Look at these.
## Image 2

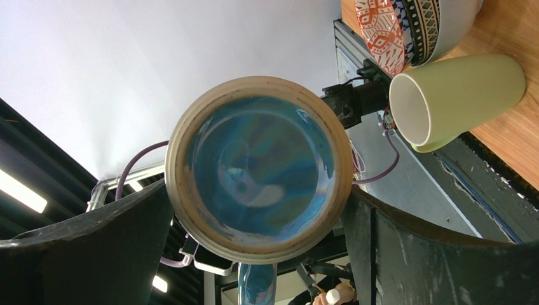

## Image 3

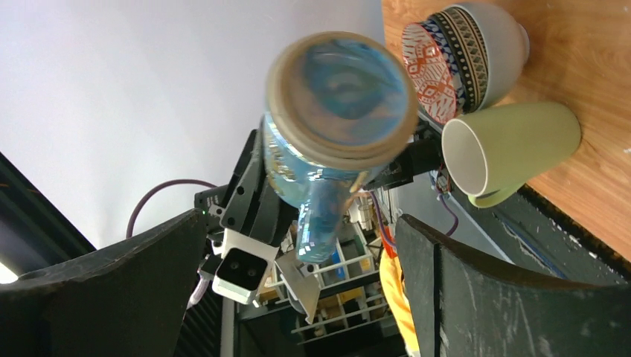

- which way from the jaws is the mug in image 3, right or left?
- right
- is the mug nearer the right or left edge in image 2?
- right
